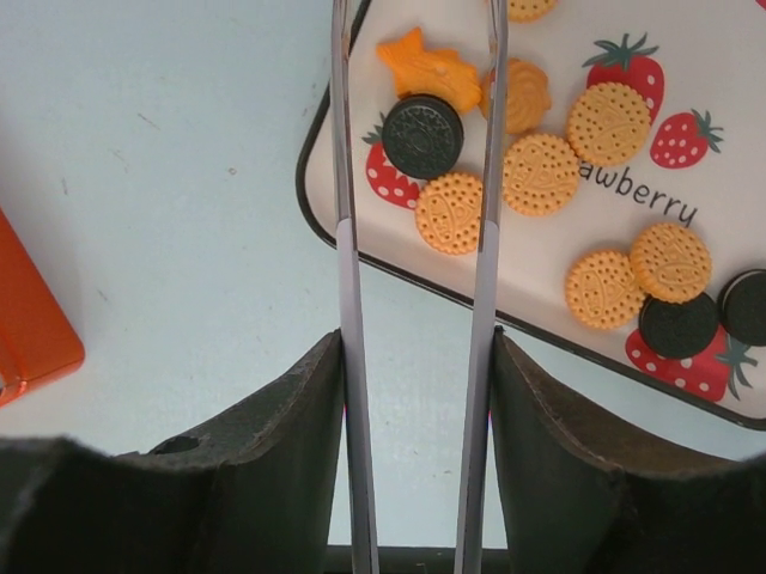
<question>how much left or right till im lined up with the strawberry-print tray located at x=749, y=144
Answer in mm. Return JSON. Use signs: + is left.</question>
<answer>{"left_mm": -198}</answer>
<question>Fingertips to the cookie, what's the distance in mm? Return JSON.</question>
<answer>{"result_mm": 164}</answer>
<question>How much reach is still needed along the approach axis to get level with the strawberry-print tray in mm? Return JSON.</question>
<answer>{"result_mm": 178}</answer>
